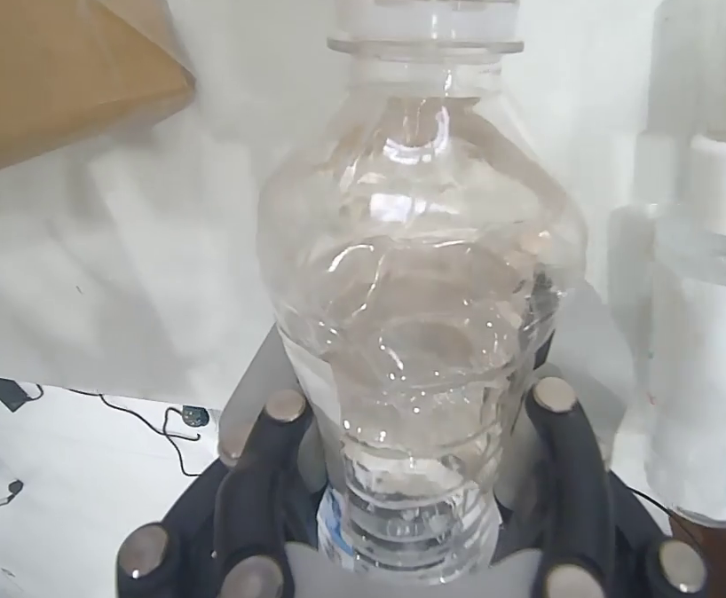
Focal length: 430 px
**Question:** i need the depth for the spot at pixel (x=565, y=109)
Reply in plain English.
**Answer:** Judging by eye, the spot at pixel (x=565, y=109) is 101 mm from the camera.

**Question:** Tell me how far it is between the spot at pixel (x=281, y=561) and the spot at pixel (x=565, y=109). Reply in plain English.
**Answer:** A string stretched from the spot at pixel (x=281, y=561) to the spot at pixel (x=565, y=109) would measure 114 mm.

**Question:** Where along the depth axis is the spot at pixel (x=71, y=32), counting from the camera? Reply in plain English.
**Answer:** The z-distance from the camera to the spot at pixel (x=71, y=32) is 96 mm.

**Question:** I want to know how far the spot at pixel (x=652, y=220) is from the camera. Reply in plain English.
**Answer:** The spot at pixel (x=652, y=220) has a depth from the camera of 107 mm.

